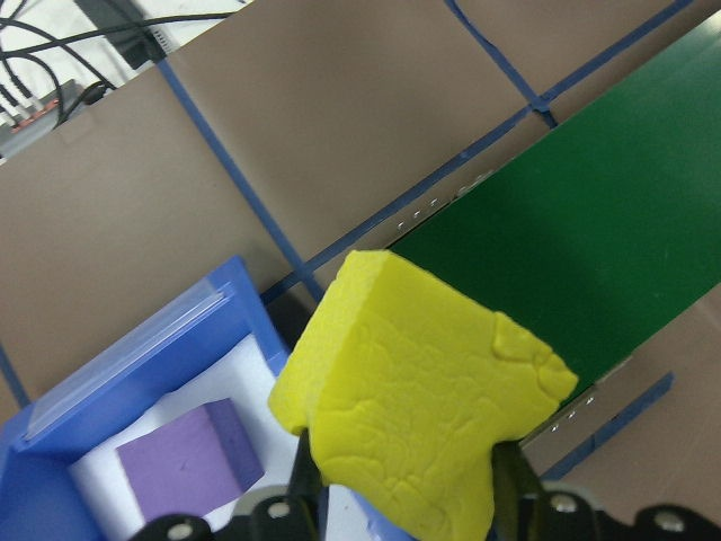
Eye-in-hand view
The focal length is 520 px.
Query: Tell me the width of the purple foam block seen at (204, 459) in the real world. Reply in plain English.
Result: About 0.077m, judging by the image.
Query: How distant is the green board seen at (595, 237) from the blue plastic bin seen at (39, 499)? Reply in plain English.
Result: They're about 0.398m apart.
